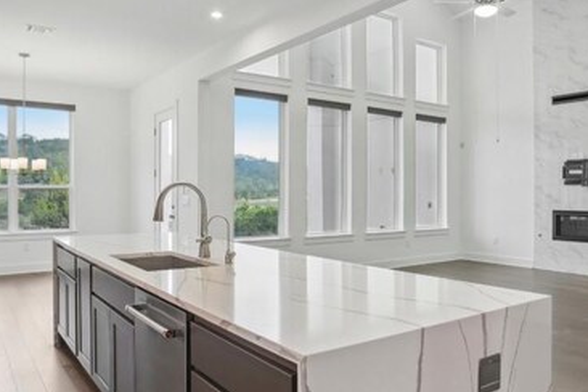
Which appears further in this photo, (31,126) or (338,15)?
(31,126)

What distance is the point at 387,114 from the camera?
26.8ft

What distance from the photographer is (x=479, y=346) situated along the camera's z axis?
4.96 feet

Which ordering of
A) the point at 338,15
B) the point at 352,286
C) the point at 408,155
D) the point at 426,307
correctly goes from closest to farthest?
1. the point at 426,307
2. the point at 352,286
3. the point at 338,15
4. the point at 408,155

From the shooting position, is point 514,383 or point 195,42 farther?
point 195,42

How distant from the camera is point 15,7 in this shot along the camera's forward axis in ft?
15.6

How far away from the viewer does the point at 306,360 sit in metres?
1.16

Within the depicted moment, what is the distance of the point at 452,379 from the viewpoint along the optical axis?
1.44 m

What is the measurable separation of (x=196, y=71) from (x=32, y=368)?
3.97 meters

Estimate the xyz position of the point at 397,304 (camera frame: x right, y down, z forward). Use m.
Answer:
(0.34, 0.35, 1.64)

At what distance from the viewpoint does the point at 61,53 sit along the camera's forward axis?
6291mm

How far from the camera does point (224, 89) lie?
6473mm

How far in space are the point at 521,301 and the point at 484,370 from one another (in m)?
0.29

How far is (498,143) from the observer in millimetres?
8556

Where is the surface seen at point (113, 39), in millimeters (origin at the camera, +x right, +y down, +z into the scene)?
(-2017, -1750, 5741)

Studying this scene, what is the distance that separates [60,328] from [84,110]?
5.08 metres

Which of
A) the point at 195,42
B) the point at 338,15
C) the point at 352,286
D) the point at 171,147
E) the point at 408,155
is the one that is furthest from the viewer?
the point at 408,155

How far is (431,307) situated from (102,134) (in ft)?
25.1

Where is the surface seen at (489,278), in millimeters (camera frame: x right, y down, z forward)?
(2682, 1137, 6944)

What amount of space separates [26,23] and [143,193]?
3.22 metres

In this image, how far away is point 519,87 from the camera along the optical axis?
8.26 m

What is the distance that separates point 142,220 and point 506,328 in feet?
22.9
